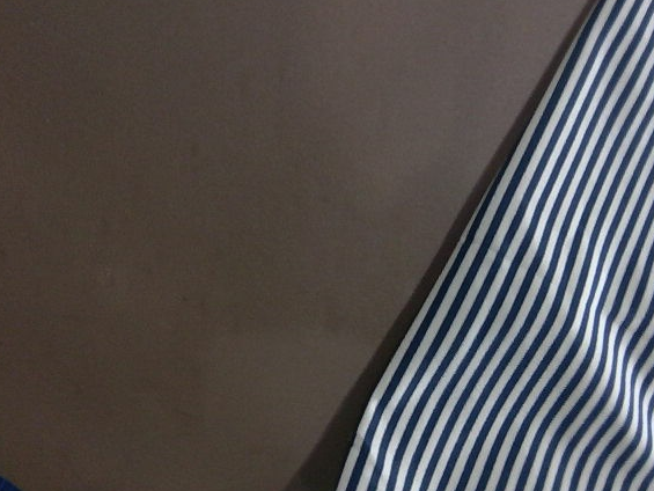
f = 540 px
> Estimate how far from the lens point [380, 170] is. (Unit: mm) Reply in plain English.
It's about 191mm away.
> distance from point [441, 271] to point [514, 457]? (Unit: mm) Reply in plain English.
Close to 72mm.
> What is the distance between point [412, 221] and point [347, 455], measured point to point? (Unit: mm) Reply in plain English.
Straight line: 86mm.
